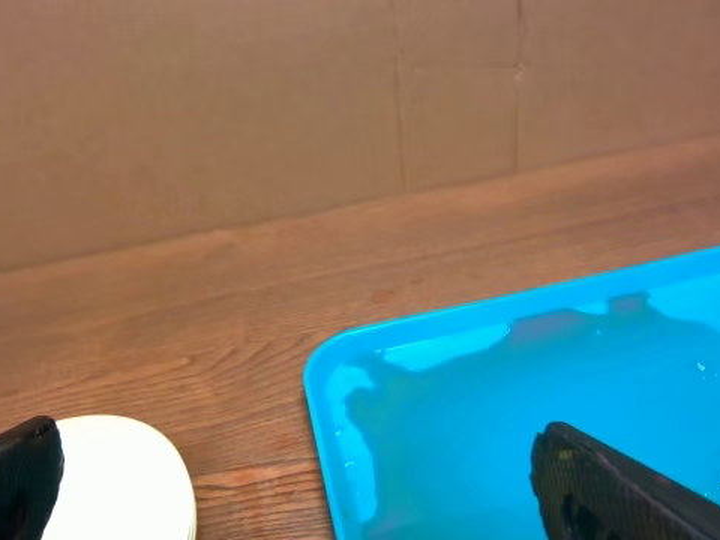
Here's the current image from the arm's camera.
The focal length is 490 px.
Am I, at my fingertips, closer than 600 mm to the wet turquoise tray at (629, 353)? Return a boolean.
True
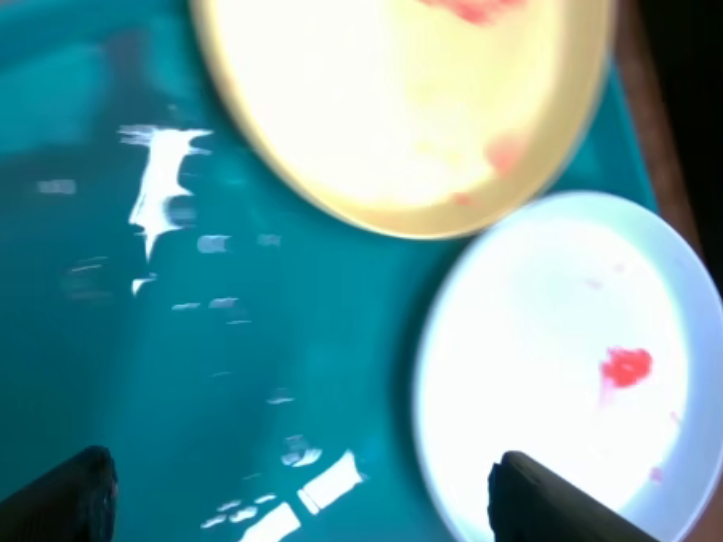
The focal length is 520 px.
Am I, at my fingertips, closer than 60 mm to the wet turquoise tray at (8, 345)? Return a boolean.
False
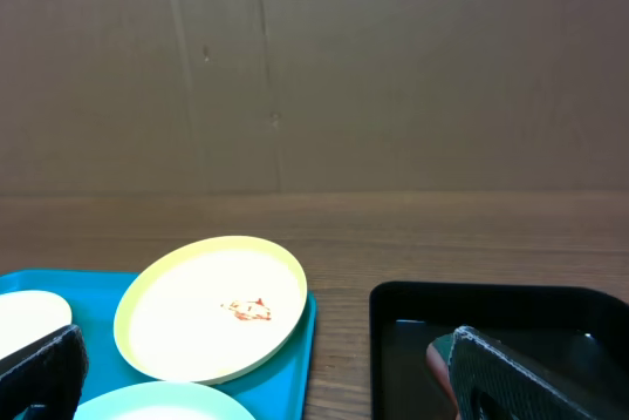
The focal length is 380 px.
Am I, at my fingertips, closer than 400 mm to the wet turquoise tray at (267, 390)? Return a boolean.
True
